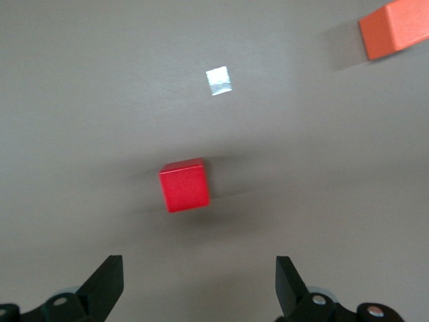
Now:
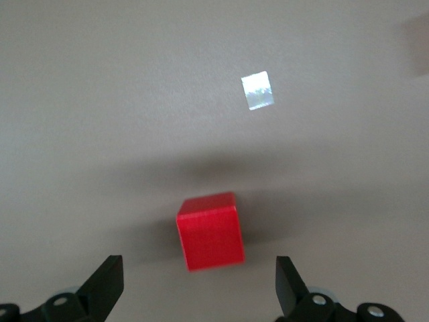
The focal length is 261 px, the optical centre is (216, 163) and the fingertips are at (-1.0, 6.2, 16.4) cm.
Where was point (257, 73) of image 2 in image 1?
[218, 67]
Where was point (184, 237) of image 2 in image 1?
[164, 187]
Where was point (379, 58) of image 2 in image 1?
[308, 57]
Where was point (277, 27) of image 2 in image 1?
[232, 33]
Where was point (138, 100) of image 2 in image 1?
[128, 88]
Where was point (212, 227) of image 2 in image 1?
[186, 179]
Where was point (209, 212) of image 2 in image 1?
[183, 169]
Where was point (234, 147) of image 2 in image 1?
[202, 124]
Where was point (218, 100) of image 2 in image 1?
[189, 88]
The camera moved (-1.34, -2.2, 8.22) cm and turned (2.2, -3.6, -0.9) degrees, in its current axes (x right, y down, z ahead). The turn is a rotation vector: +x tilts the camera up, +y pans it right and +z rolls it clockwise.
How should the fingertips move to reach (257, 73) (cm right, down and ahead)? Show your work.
Match in image 1: (218, 67)
Lens distortion: small
With the camera's turn undone = (218, 67) rotated by (-2.2, 3.6, 0.9) degrees = (236, 78)
Parallax in x = 236 − 257 = -21 px
Pixels from centre = 236 − 216 = 20 px
Depth = (focal length × move right − pixels from centre × move ahead) ÷ parallax = (261 × (-1.34) − 20 × 8.22) ÷ (-21) = (-349.74 − 164.4) ÷ (-21) = -514.14 ÷ (-21) = 24.5 cm
Right of the camera ≈ 3.8 cm
Down from the camera ≈ -8.6 cm
Offset = (right, down, depth) − fingertips = (3.8, -8.6, 24.5) − (-1.0, 6.2, 16.4) = (4.8, -14.8, 8.1) cm
Between the fingers? no
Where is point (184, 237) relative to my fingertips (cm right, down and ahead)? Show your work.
Match in image 1: (164, 187)
Lens distortion: small
With the camera's turn undone = (164, 187) rotated by (-2.2, 3.6, 0.9) degrees = (180, 196)
Parallax in y = 196 − 237 = -41 px
Pixels from centre = 196 − 163 = 33 px
Depth = (focal length × move down − pixels from centre × move ahead) ÷ parallax = (261 × (-2.2) − 33 × 8.22) ÷ (-41) = (-574.2 − 271.26) ÷ (-41) = -845.46 ÷ (-41) = 20.6 cm
Right of the camera = (x − centre x) × depth ÷ focal length = (184 − 216) × 20.6 ÷ 261 = -2.5 cm
Down from the camera = (y − centre y) × depth ÷ focal length = (237 − 163) × 20.6 ÷ 261 = 5.8 cm
Offset = (right, down, depth) − fingertips = (-2.5, 5.8, 20.6) − (-1.0, 6.2, 16.4) = (-1.5, -0.4, 4.2) cm
Between the fingers? no
